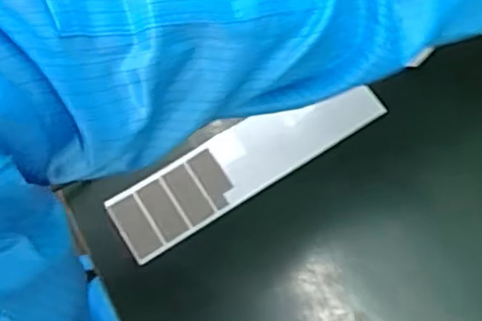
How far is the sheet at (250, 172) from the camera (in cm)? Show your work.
Opposite edges: (120, 238), (366, 87)
Actual size ≈ 22.0 cm
Apparent size = sqrt((366 - 120)^2 + (238 - 87)^2) = 289 px
Focal length ≈ 650 px
Depth = focal length * actual size / apparent size = 650 * 22.0 / 289 = 49.5 cm
